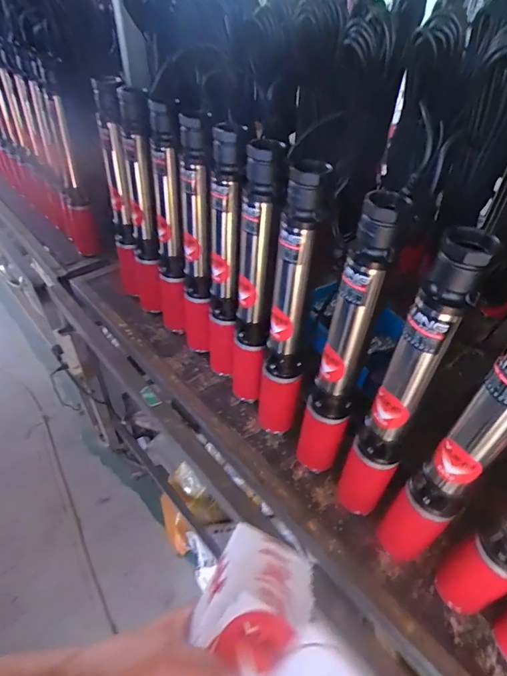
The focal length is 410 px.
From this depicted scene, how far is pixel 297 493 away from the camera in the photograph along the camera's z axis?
2.518ft

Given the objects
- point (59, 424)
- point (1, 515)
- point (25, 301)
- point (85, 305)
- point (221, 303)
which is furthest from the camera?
point (25, 301)

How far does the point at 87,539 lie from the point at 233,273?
1257 millimetres

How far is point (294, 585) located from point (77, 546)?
1435 mm

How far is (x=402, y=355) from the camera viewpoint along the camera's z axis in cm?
51.2

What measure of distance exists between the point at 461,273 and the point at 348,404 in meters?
0.335

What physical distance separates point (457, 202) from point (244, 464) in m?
0.580

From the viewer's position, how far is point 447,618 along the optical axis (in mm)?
626

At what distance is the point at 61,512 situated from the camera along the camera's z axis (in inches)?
61.59

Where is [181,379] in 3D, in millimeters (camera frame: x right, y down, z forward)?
(-172, 99, 974)

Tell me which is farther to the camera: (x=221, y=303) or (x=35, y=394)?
(x=35, y=394)

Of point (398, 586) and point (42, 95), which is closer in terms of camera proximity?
point (398, 586)

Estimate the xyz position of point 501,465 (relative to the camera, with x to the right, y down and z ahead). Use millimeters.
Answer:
(441, 226, 730)

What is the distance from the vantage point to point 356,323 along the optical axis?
55.6cm

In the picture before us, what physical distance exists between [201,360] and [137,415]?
2.659ft

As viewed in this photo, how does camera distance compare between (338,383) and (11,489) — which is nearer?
(338,383)

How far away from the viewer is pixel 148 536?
1.481 m

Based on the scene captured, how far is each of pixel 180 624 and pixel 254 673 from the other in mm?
65

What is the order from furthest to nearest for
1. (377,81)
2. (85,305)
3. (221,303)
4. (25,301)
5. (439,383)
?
1. (25,301)
2. (85,305)
3. (439,383)
4. (221,303)
5. (377,81)

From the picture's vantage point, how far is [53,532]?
1516 mm

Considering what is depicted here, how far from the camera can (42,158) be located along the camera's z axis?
1.515m

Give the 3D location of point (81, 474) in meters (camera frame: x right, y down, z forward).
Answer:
(-0.703, 0.556, 1.674)

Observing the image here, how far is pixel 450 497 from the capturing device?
544mm
